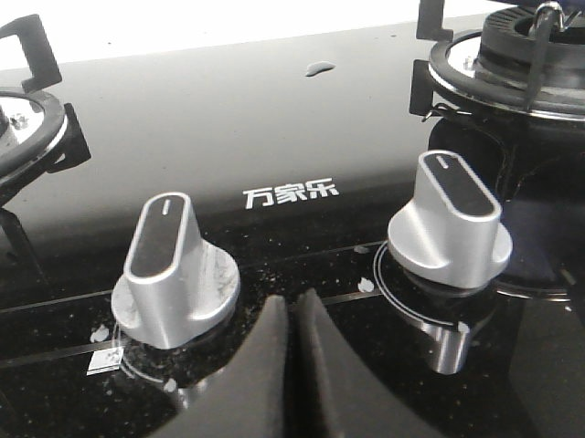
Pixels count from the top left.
Input: one of the silver knobs, width
Output: 39mm.
Input: Find the distance between the silver knobs and the camera.
Output: 130mm.
